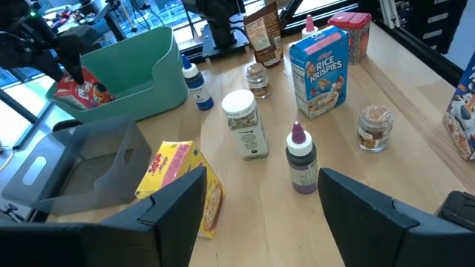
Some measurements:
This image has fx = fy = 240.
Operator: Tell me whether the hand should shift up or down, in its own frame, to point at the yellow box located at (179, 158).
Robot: You'd move down.
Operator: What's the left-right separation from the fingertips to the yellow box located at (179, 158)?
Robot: About 7.6cm left, I think.
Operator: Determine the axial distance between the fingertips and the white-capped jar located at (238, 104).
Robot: 21.7cm.
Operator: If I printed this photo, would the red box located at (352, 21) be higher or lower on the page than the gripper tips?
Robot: In the photo, the red box located at (352, 21) appears higher than the gripper tips.
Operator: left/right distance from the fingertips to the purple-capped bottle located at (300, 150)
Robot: Approximately 5.6cm right.
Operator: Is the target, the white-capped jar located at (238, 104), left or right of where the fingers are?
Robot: Left, that's it.
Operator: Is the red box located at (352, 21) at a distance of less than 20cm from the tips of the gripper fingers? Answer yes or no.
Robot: No
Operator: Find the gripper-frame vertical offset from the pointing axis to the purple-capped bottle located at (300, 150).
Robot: Move 5.0cm down.
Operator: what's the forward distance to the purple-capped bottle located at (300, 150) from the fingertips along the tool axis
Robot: Around 14.6cm to go.
